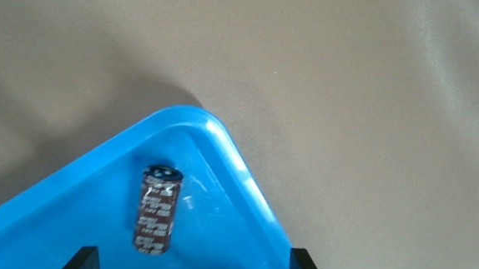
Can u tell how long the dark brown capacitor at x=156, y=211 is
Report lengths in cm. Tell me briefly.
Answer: close to 6.5 cm
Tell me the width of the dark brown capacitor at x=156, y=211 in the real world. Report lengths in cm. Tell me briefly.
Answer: About 2.5 cm across.
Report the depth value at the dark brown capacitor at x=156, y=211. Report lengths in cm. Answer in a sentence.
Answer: I'd estimate 22.8 cm.
